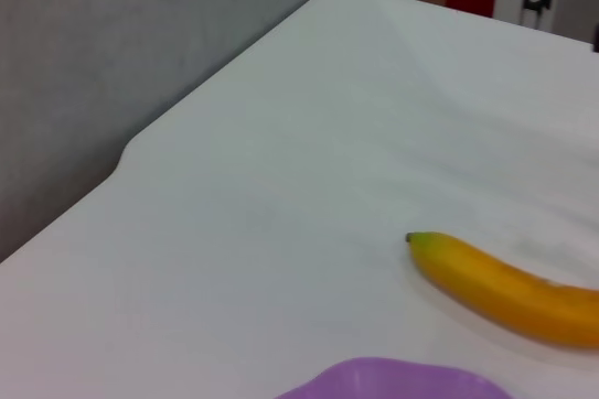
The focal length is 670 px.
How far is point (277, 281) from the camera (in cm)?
55.5
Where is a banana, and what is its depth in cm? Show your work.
Position in the image: (511, 293)
Opposite edges: (492, 320), (512, 265)
Size in pixels = √((512 − 492)² + (320 − 265)²) = 59 px
Actual size ≈ 4.3 cm
Distance = focal length × actual size / size in pixels = 670 × 4.3 / 59 = 48.8 cm
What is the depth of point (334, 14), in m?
0.868
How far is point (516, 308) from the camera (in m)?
0.477
